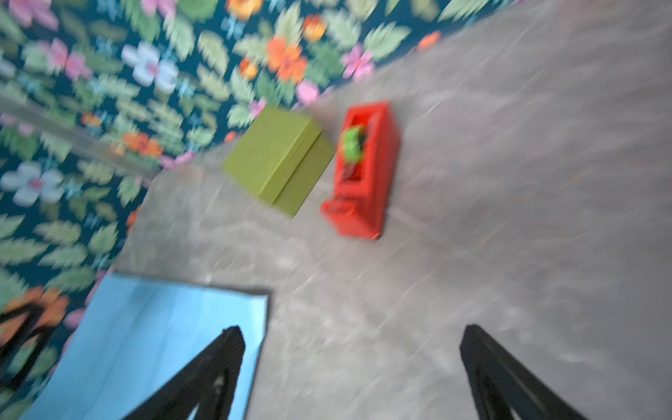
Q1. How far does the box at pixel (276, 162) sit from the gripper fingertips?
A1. 10.5 inches

